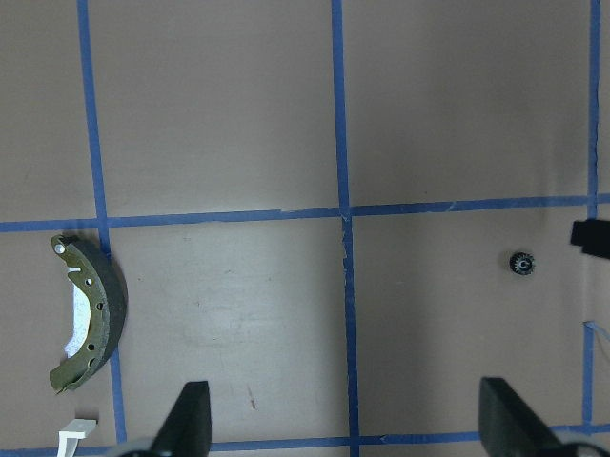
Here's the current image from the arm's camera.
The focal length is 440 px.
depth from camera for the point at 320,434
around 18.1 inches
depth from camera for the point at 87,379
around 17.0 inches
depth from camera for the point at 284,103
around 16.7 inches
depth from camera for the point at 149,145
around 16.9 inches
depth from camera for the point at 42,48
around 16.5 inches
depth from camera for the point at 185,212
around 17.1 inches
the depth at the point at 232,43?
around 16.5 inches
